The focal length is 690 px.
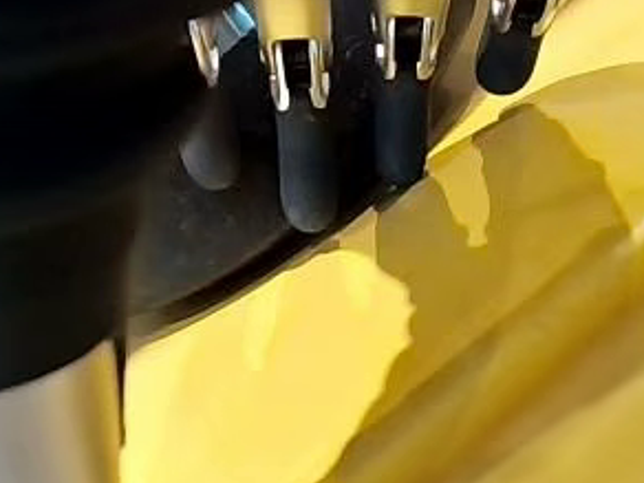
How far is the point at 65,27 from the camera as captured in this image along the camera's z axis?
5.1cm

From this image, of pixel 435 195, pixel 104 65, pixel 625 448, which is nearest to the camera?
pixel 104 65

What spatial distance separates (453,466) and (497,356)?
16 millimetres

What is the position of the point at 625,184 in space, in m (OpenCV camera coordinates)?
(0.050, -0.009, 0.112)

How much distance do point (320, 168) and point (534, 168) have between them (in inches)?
2.25

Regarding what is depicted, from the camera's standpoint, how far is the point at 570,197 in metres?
0.12

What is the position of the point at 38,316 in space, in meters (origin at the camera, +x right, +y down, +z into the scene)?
(-0.026, 0.007, 0.065)

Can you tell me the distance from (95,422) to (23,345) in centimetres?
1.5

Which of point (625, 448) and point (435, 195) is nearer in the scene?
point (625, 448)

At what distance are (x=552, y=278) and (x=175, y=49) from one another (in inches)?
2.62

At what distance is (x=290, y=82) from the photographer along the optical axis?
0.17 metres

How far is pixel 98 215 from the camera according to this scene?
0.206 feet

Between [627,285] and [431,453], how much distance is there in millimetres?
37

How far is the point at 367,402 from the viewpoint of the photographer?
0.358 ft

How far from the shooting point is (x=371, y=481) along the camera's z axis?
9.5cm

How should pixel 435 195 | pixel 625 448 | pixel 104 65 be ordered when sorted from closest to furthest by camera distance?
1. pixel 104 65
2. pixel 625 448
3. pixel 435 195

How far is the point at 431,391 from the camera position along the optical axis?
0.326ft

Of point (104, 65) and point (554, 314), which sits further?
point (554, 314)

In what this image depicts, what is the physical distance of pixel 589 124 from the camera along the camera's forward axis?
0.477ft

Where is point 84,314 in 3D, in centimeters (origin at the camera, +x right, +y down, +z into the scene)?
(-2.3, 0.7, 6.8)

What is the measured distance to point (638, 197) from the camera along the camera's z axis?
10.6 cm

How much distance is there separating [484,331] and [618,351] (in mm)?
19
